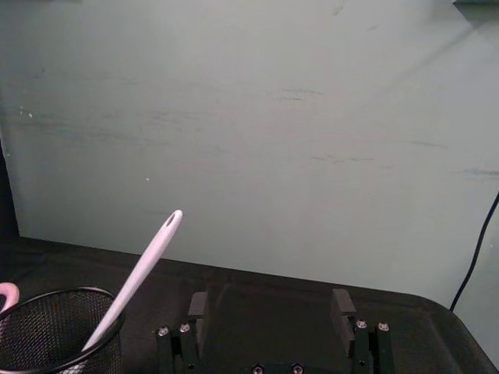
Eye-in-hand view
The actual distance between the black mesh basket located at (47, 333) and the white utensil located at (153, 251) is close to 12 cm.
